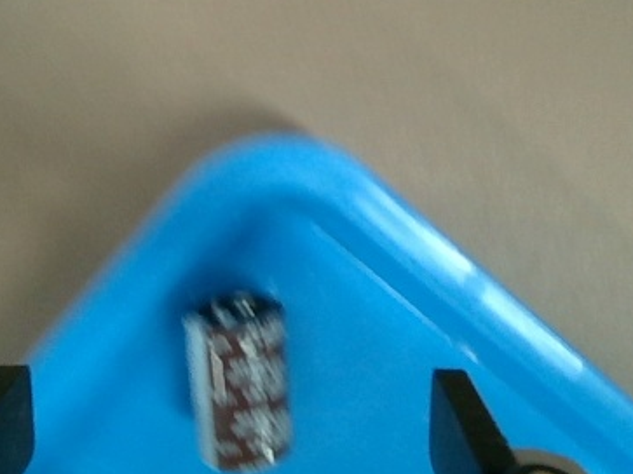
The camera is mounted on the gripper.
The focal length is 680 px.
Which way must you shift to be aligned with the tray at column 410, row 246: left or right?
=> right
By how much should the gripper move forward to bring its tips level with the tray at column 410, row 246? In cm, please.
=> 2.6
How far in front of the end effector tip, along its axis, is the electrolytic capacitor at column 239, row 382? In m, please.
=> 0.026
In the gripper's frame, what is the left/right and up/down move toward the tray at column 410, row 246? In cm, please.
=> right by 4.8, up by 3.3
